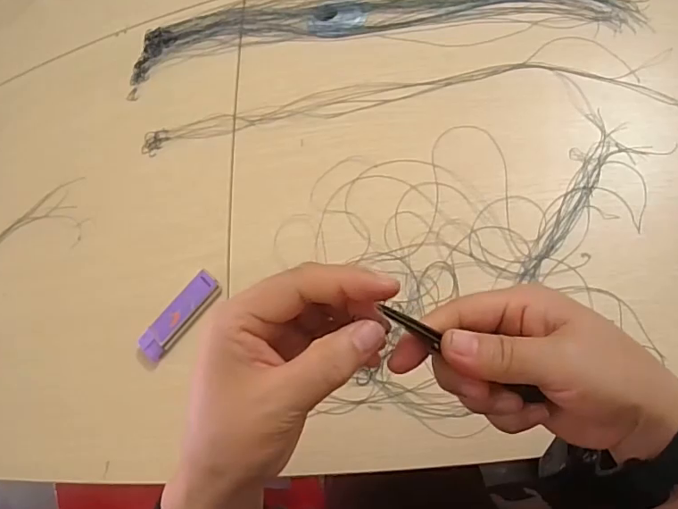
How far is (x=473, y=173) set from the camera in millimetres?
407

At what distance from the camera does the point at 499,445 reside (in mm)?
329

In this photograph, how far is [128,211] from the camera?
0.45 metres

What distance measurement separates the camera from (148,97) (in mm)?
502

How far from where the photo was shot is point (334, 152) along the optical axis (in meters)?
0.43

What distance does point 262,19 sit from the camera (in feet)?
1.68

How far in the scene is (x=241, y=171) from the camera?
1.457ft

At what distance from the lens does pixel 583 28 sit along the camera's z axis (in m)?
0.44
